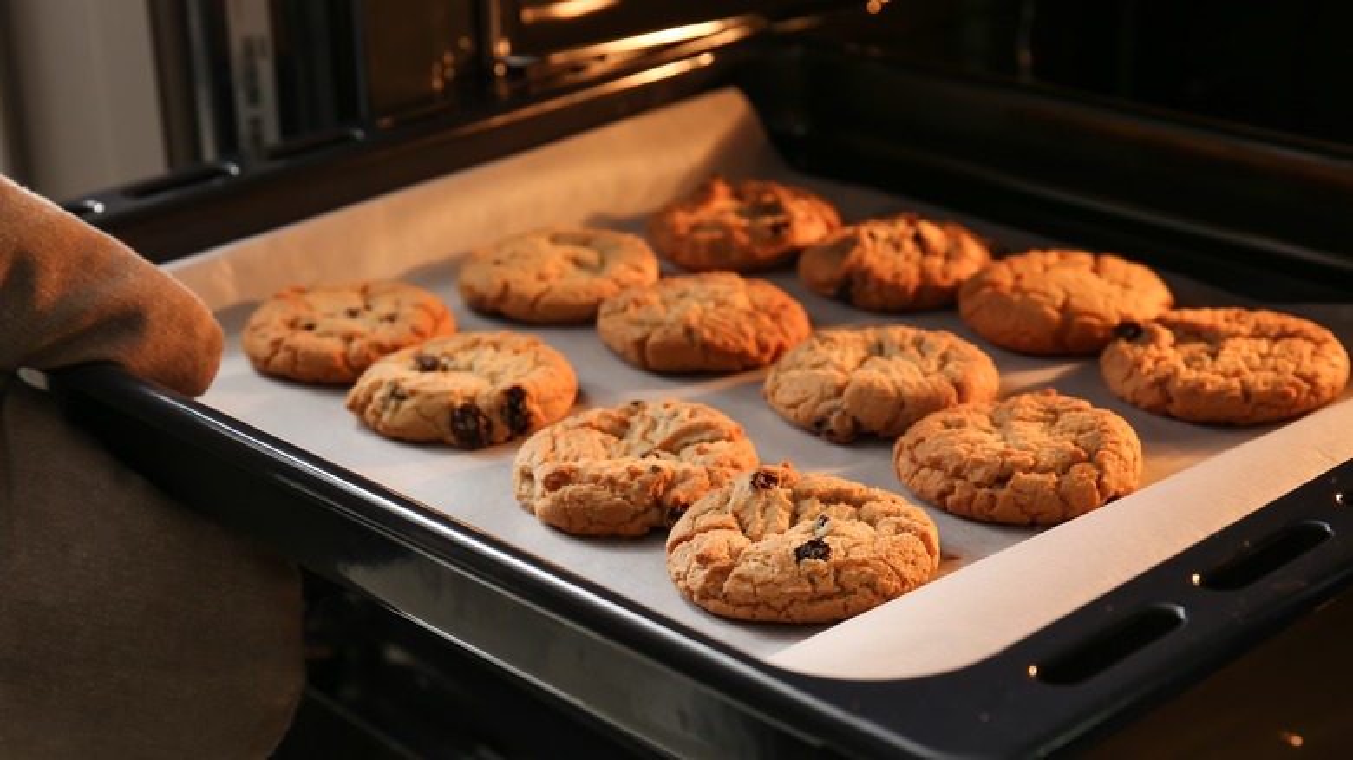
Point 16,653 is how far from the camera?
The distance from the camera to point 16,653 is 0.824 meters.
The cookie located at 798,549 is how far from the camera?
The distance from the camera to the cookie located at 798,549 is 0.787 meters.
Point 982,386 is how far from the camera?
The distance from the camera to point 982,386 is 0.937 meters.
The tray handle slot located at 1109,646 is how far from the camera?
The distance from the camera to the tray handle slot located at 1109,646 is 0.692 meters.
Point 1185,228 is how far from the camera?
The distance from the camera to point 1185,228 is 1.035 meters.
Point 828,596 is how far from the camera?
The distance from the camera to point 828,596 is 0.775 meters.
